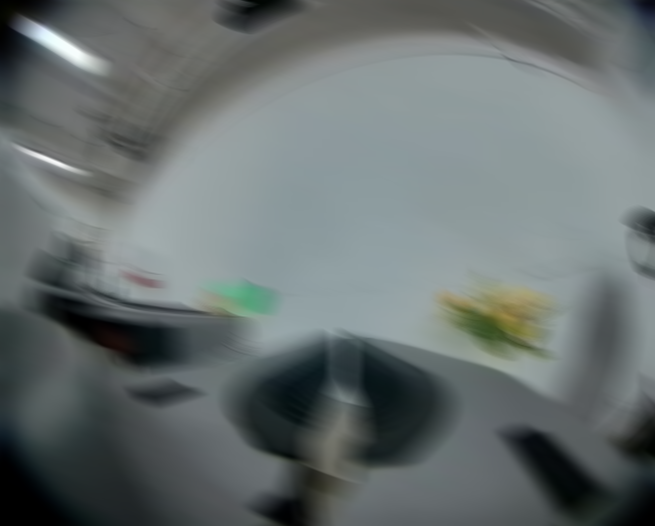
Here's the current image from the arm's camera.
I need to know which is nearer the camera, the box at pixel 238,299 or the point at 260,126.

The box at pixel 238,299

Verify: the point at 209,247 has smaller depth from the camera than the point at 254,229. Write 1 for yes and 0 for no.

0

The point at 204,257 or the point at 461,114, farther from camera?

The point at 204,257

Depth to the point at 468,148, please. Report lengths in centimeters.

33.1cm

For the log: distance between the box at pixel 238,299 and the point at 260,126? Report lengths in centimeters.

88.9cm

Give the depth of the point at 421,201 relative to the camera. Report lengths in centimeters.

37.5cm

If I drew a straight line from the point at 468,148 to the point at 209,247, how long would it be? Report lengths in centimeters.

100.2cm

